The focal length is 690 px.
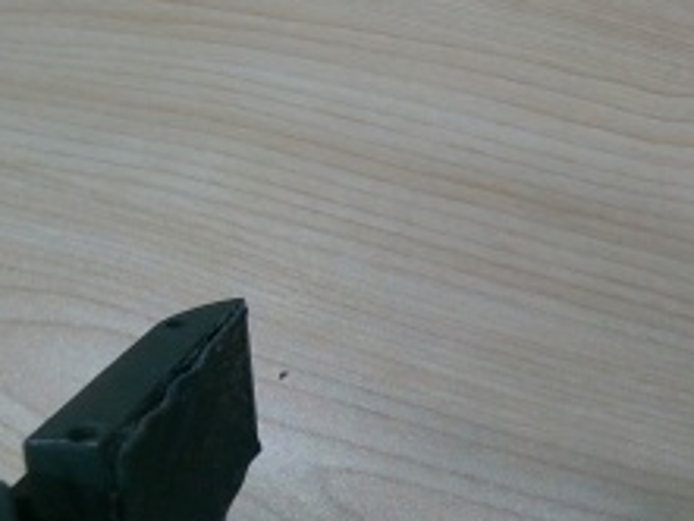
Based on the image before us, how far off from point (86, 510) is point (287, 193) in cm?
11.3

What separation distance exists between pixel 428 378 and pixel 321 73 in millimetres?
98

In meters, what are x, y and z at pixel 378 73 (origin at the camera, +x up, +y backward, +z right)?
(0.052, -0.193, 0.009)

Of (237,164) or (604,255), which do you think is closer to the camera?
(604,255)

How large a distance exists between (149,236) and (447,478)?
9.1cm

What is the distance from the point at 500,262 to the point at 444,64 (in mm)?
69

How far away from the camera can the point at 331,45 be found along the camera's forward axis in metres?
0.203

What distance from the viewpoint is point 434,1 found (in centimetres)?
20.8

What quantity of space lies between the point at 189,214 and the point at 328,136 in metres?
0.040

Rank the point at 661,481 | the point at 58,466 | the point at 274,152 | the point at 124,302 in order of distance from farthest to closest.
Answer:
1. the point at 274,152
2. the point at 124,302
3. the point at 661,481
4. the point at 58,466

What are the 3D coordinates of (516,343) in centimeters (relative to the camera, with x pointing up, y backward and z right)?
(-1.7, -13.8, 3.5)

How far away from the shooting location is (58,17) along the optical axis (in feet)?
0.745

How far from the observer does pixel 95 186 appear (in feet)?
0.598

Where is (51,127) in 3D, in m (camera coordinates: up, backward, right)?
(0.035, -0.198, -0.077)

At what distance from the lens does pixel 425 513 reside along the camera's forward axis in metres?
0.122

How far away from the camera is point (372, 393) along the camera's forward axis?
5.42 inches

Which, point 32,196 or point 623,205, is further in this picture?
point 32,196

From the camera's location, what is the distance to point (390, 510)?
12.3cm

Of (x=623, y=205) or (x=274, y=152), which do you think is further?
(x=274, y=152)

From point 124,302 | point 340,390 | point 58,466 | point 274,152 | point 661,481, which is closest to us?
point 58,466

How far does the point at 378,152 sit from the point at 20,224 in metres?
0.088

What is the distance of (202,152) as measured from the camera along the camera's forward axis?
0.605 ft

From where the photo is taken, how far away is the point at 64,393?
0.490ft
